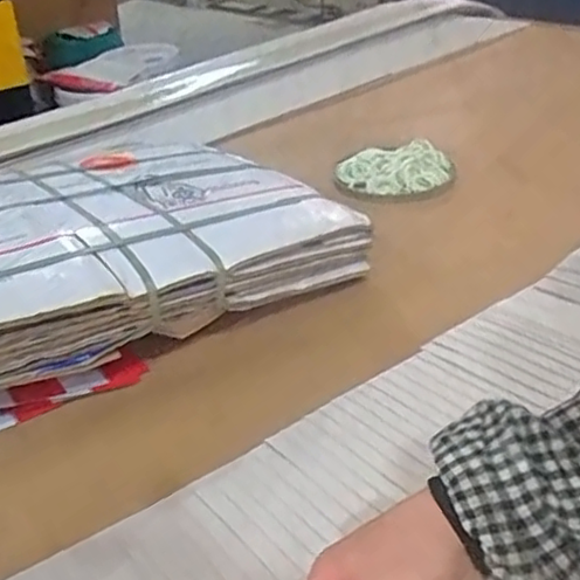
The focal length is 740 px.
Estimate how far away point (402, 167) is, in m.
1.008
